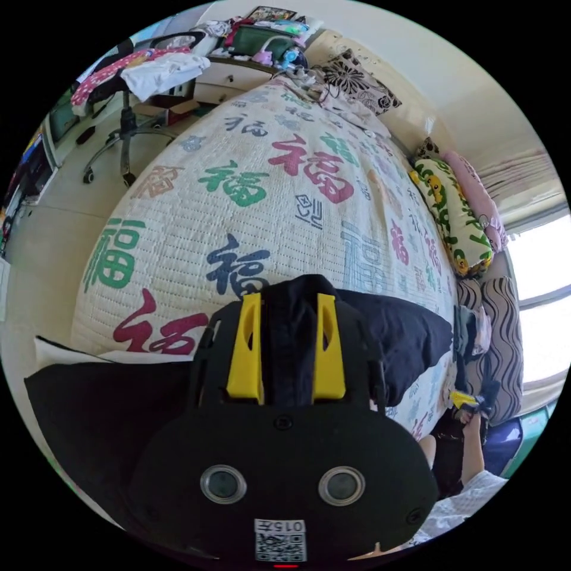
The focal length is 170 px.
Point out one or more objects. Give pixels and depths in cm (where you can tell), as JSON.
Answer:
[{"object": "bed", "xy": [250, 196], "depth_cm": 20.3}, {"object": "swivel chair", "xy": [128, 128]}]

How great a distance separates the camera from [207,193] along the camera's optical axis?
177 mm

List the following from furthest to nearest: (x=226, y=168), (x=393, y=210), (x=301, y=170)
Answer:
(x=393, y=210) → (x=301, y=170) → (x=226, y=168)

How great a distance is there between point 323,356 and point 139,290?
0.585 feet

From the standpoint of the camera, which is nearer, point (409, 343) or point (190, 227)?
point (190, 227)

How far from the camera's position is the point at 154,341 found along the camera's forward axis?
0.415 feet

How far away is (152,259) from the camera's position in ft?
0.457

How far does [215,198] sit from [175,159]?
0.387ft

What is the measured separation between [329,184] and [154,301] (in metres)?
0.343

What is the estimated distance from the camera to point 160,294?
139mm

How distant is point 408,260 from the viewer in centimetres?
37.6

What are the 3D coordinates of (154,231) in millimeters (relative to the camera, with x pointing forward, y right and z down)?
(144, -150, -67)

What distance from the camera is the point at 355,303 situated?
235 millimetres

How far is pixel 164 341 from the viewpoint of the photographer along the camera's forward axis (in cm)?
13.1

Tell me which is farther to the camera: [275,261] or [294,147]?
[294,147]

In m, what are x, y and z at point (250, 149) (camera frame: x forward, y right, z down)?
(0.228, -0.069, -0.252)

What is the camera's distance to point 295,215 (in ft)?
0.750

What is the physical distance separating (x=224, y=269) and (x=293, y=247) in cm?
9.3
